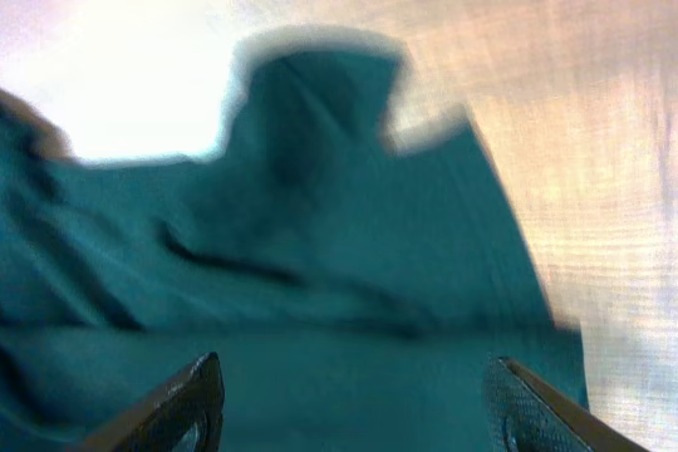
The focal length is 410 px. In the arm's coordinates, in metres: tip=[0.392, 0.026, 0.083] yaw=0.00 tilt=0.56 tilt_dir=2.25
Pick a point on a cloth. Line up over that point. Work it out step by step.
Cloth: pixel (314, 256)
Where the gripper would land: (442, 301)
Gap right in the picture ~ -0.066 m
Gap up in the picture ~ 0.018 m
Picture right, in the arm's axes = (cos(yaw), sin(yaw)) = (cos(0.00), sin(0.00)) = (1.000, 0.000)
Picture up, in the arm's axes = (-sin(yaw), cos(yaw)) = (0.000, 1.000)
Move = gap right * picture right + gap up * picture up = -0.066 * (1.000, 0.000) + 0.018 * (0.000, 1.000) = (-0.066, 0.018) m
New position = tip + move = (0.392, 0.026) + (-0.066, 0.018) = (0.326, 0.044) m
Distance to move = sqrt((-0.066)**2 + 0.018**2) = 0.068 m
Lined up already (within 0.02 m)? 0.068 >= 0.02, so no
